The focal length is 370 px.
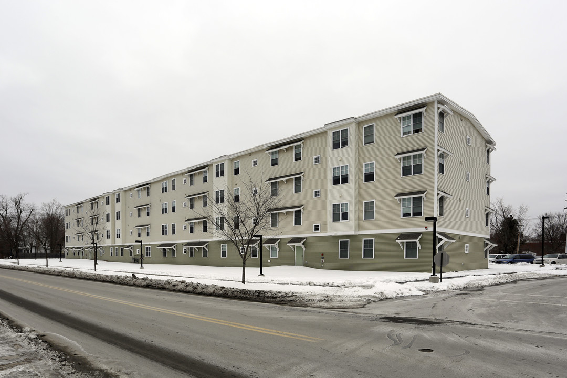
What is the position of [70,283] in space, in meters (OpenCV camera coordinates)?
(-13.93, 6.20, 24.12)

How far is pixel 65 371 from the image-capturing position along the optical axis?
6.29 meters

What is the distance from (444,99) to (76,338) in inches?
1063

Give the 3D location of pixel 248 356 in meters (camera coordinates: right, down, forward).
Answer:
(-0.64, 3.08, 6.77)

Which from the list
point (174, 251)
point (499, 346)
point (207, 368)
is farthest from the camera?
point (174, 251)

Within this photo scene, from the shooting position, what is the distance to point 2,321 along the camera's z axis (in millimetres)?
11016

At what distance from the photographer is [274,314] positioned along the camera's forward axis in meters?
11.6

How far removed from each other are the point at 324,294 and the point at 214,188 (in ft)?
101

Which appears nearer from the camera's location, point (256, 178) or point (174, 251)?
point (256, 178)

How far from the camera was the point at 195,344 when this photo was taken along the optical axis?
7750 mm

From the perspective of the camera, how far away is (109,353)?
7363mm

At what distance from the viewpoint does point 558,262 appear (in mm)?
44938

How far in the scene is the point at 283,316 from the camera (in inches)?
434

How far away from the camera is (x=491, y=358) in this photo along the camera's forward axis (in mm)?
6477

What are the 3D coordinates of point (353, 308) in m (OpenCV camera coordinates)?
(2.39, 4.10, 12.59)

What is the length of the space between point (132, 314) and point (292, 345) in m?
6.56

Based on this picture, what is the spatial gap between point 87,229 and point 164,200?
27.7 meters

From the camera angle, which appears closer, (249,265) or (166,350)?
(166,350)

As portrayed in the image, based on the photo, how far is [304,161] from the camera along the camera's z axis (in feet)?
115

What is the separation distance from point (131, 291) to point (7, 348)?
11.6 meters

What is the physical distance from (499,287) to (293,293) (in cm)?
1124

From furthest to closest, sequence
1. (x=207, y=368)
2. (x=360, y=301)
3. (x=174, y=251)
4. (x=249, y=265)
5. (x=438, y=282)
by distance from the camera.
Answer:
1. (x=174, y=251)
2. (x=249, y=265)
3. (x=438, y=282)
4. (x=360, y=301)
5. (x=207, y=368)

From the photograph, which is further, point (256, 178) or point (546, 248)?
point (546, 248)
